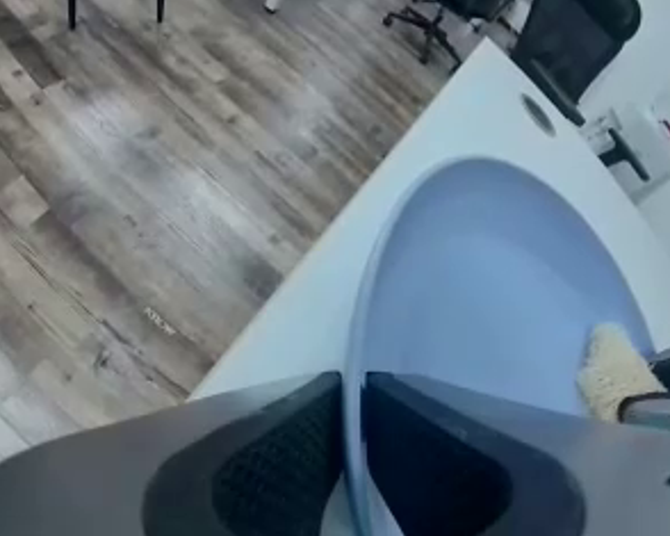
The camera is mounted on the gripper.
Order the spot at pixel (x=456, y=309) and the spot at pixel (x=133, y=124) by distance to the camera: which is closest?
the spot at pixel (x=456, y=309)

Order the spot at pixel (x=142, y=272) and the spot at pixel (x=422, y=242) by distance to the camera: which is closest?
the spot at pixel (x=422, y=242)

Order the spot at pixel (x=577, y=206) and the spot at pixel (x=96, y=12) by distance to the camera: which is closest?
the spot at pixel (x=577, y=206)

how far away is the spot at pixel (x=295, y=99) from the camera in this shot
about 126.0 cm

